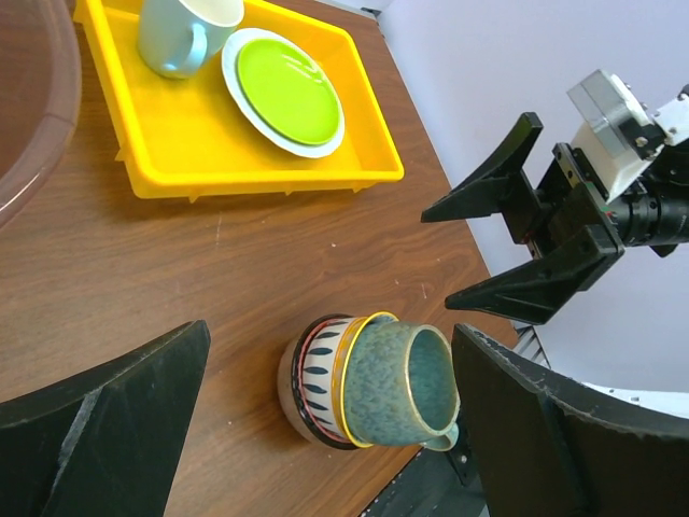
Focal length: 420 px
> Which of the point at column 199, row 433 and the point at column 503, row 469 is the camera farther from? Return JSON.
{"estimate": "point at column 199, row 433"}
> What's the distance to the point at column 491, row 410 from the camera position? Answer in centimetres. Return JSON.
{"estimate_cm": 10.8}
> farther from camera: the point at column 657, row 403 than the point at column 356, row 375? Return JSON.
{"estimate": true}
> Where along the depth axis is the point at column 491, row 231, counting from the camera? Answer in centimetres. Return JSON.
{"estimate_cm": 84.7}
